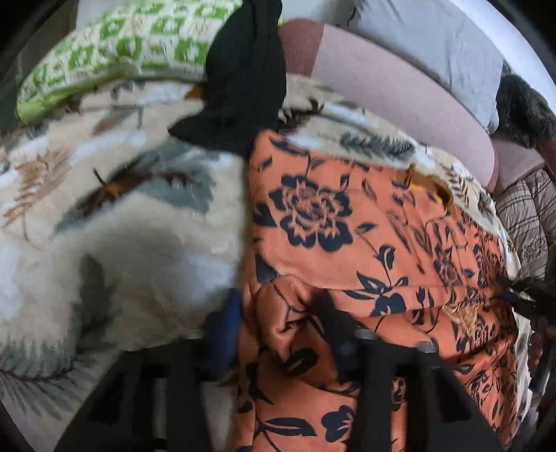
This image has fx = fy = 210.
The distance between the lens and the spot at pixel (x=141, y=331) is 8.6 centimetres.
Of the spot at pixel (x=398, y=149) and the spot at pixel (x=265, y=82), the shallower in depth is the spot at pixel (x=265, y=82).
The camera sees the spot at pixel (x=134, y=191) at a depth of 12.3 centimetres.
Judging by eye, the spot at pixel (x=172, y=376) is 5.4 centimetres from the camera.
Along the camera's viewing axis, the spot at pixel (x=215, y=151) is 18.8 centimetres out.
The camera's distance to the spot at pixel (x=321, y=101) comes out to 29.3 centimetres.
